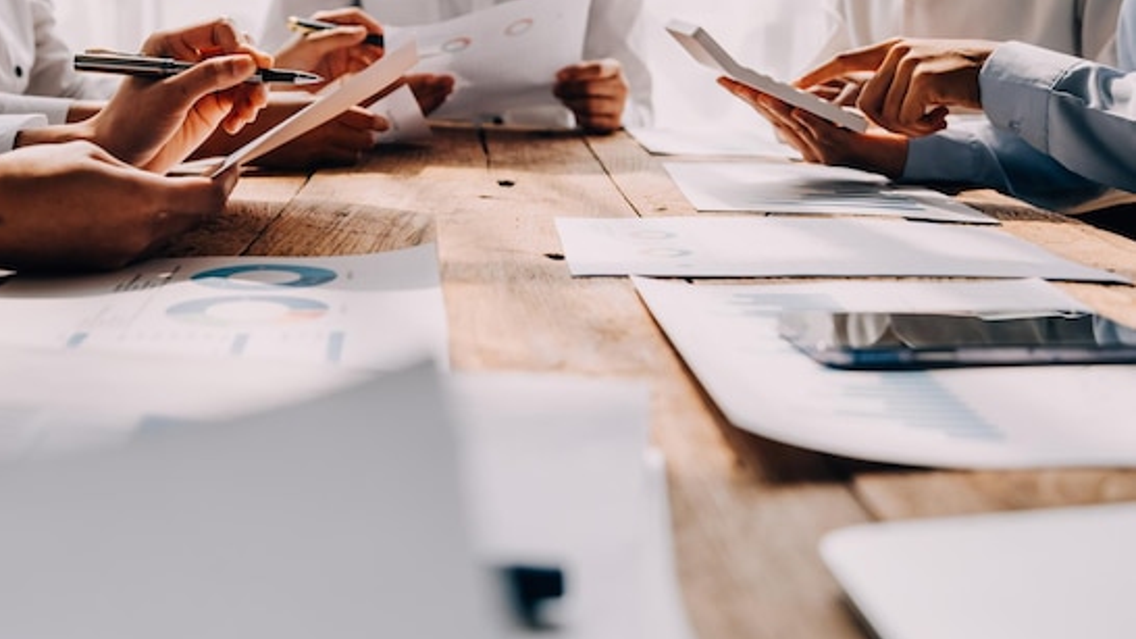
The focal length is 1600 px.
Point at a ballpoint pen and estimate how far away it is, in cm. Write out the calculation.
Location: (175, 67)
Edges: (73, 61), (323, 78)
Apparent span = √((323 − 73)² + (78 − 61)²) = 251 px
Actual span ≈ 13.4 cm
Distance from the camera = focal length × actual span ÷ apparent span = 1600 × 13.4 ÷ 251 = 85.4 cm
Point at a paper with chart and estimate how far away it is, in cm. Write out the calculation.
Location: (804, 250)
Edges: (562, 242), (1124, 279)
Apparent span = √((1124 − 562)² + (279 − 242)²) = 563 px
Actual span ≈ 27.8 cm
Distance from the camera = focal length × actual span ÷ apparent span = 1600 × 27.8 ÷ 563 = 79.0 cm
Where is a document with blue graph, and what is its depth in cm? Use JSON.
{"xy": [227, 311], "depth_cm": 65.5}
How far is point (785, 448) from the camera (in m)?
0.550
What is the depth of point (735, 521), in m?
0.510
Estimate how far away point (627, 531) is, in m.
0.495
